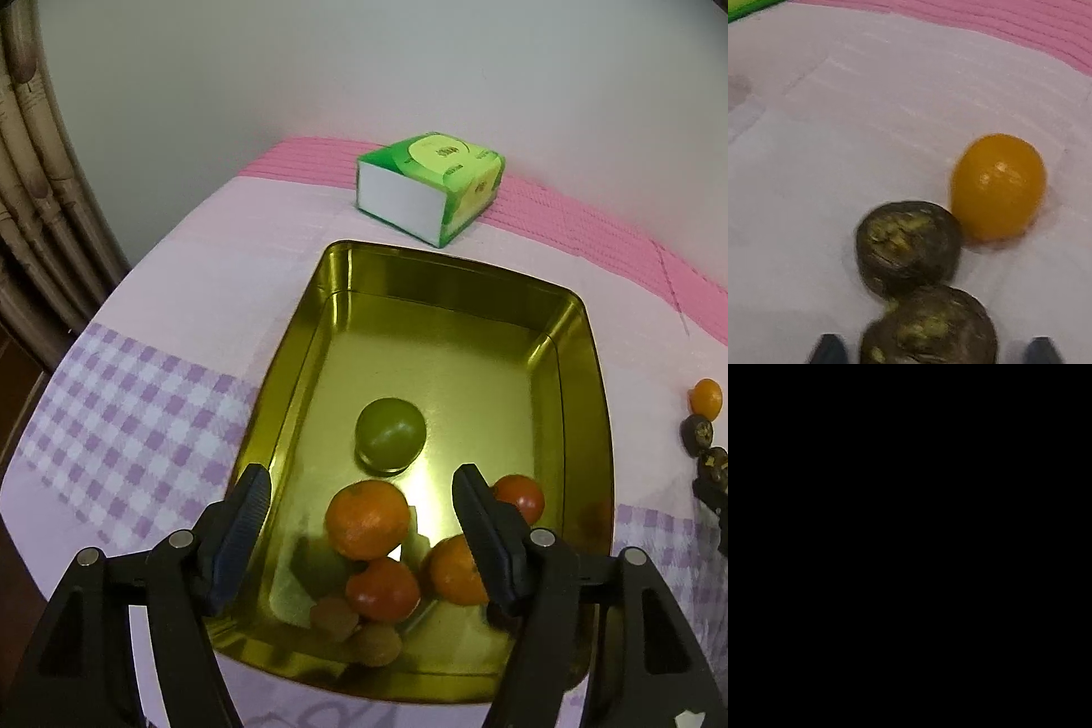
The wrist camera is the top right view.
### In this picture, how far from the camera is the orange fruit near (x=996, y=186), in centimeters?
13.2

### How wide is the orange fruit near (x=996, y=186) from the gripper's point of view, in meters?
0.035

